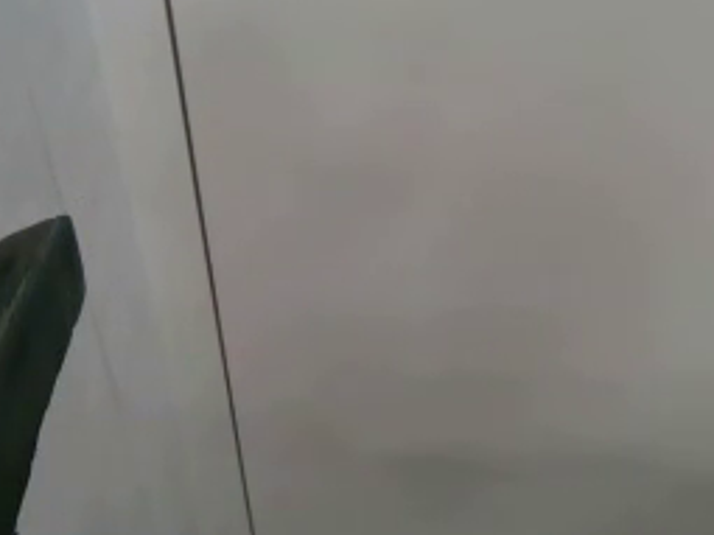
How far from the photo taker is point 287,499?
2.055 ft

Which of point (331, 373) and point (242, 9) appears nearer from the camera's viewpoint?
point (242, 9)

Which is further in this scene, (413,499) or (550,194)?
(413,499)

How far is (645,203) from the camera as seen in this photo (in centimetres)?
45.8

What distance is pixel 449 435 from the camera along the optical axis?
58.0 cm

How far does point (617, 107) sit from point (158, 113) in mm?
210

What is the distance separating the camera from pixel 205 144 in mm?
427

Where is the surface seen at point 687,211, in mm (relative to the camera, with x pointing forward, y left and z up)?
(464, -168, 28)

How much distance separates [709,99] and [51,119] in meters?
0.288

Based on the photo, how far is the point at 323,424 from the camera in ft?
1.871

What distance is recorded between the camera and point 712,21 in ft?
1.288

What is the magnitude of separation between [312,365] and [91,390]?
16.6cm

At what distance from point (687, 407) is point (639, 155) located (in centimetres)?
20.6

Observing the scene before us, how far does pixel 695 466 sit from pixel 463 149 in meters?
0.315

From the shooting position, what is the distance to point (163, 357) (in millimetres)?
516

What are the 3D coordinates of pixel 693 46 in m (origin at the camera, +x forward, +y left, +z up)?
(0.400, -0.147, 0.097)

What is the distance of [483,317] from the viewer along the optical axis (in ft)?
1.672

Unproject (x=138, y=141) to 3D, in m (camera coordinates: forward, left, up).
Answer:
(0.423, 0.101, 0.058)

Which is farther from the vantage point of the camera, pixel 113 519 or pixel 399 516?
pixel 399 516

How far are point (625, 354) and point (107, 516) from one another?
0.994 ft

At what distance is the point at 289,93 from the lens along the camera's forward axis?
1.340 ft
